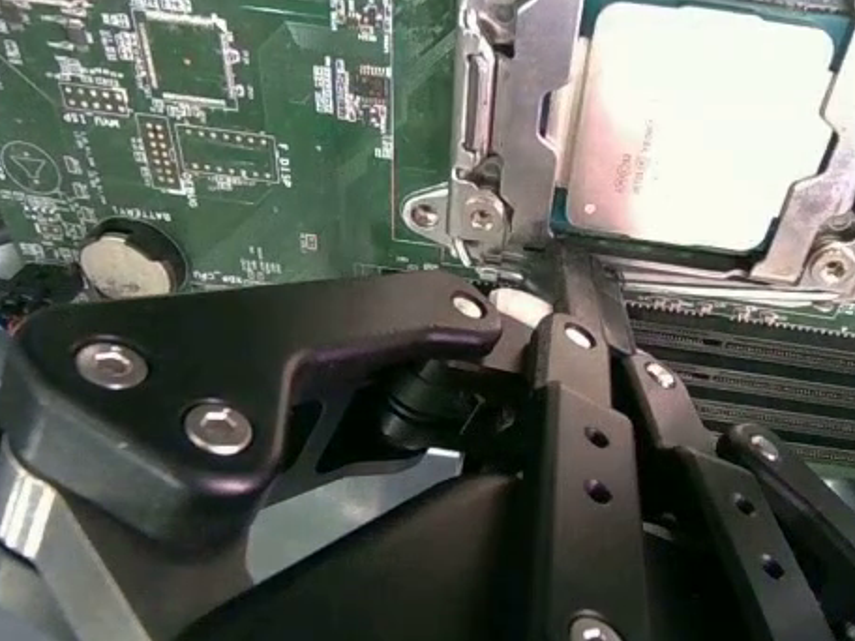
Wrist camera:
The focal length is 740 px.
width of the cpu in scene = 4.4 centimetres.
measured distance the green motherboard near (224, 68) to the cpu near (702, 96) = 8.8 centimetres.
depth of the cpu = 12.5 centimetres.
